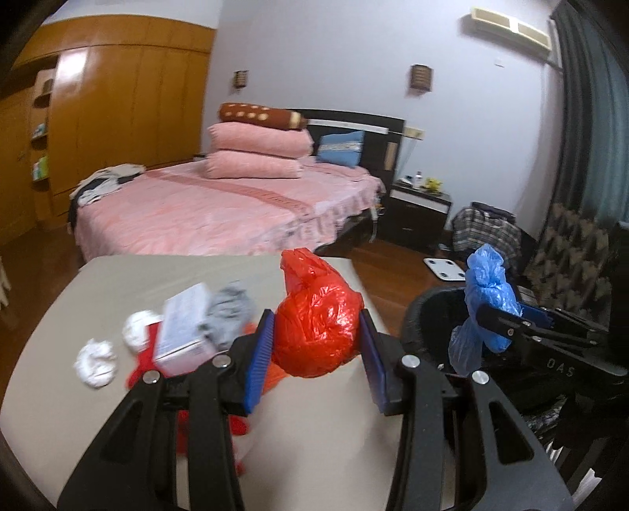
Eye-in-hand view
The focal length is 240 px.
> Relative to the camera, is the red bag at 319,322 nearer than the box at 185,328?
Yes
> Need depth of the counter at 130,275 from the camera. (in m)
0.350 meters.
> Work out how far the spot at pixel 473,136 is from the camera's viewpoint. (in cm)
That's 157.5 centimeters.
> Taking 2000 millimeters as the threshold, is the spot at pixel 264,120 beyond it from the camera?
No
